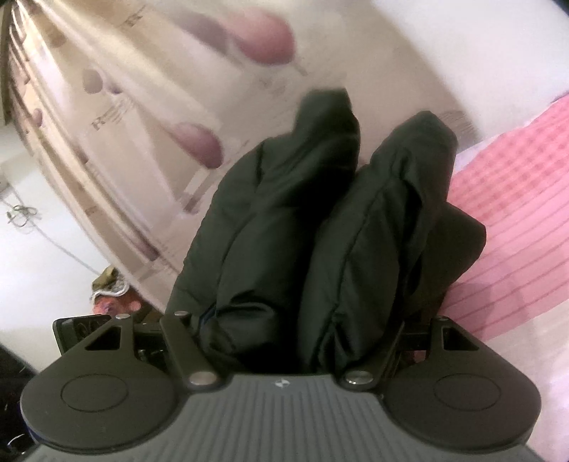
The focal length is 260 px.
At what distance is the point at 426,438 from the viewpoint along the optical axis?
36 millimetres

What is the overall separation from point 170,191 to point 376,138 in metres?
0.606

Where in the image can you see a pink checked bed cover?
[515,213]

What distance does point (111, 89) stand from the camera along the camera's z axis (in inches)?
22.93

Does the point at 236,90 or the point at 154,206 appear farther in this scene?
the point at 154,206

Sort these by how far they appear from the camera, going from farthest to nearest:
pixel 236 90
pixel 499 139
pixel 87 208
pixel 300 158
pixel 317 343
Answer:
pixel 87 208 > pixel 236 90 > pixel 499 139 > pixel 300 158 > pixel 317 343

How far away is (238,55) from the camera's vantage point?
1.161 ft

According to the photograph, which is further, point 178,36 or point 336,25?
point 178,36

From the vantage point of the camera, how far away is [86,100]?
2.007 ft

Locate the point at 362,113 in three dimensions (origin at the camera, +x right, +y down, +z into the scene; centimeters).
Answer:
(12.7, -21.2, 38.0)

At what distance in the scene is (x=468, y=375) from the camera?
2.03 inches

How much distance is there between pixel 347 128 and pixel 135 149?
795mm

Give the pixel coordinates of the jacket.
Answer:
(319, 230)

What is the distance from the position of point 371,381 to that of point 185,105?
22.96 inches

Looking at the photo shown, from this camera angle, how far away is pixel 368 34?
0.292 meters

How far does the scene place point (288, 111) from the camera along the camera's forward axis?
0.449 m

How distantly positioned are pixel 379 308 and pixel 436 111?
41.0 centimetres

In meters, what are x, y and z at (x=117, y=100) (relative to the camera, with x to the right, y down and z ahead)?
(-0.506, -0.434, 0.600)

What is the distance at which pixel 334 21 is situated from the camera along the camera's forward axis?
292mm
